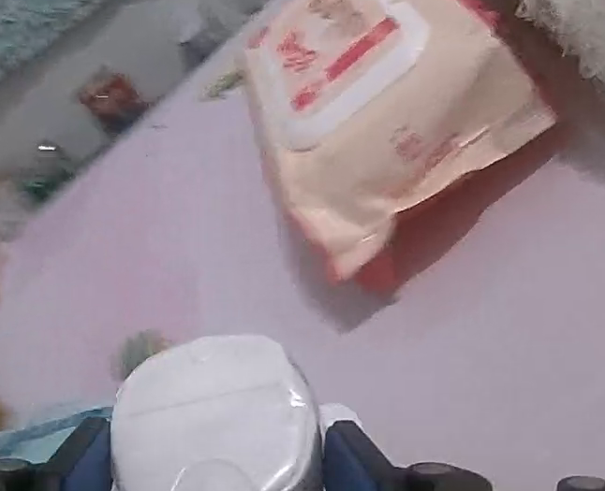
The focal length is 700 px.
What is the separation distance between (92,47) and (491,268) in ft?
5.218

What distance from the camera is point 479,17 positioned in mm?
269

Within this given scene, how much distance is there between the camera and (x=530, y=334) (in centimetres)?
24.3

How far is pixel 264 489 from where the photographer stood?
112 mm

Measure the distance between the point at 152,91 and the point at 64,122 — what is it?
0.802 feet

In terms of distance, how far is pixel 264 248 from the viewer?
1.292 feet

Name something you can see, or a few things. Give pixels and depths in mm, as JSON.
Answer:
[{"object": "small wrapped tissue roll", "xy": [221, 444], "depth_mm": 120}]

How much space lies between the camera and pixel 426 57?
0.949 feet

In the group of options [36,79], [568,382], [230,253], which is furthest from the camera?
[36,79]

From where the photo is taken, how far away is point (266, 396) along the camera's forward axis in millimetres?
125

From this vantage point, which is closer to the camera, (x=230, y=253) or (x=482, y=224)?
(x=482, y=224)

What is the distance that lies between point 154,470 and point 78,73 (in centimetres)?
172.0

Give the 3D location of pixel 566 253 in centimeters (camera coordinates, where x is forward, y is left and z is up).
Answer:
(25.2, -10.0, -0.2)

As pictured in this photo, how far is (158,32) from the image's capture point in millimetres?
1687

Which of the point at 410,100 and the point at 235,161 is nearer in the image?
the point at 410,100

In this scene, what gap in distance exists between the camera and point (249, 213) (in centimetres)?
42.9

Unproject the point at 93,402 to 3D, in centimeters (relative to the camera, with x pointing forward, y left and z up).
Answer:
(41.3, 12.9, -9.7)

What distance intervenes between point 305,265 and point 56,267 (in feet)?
1.028
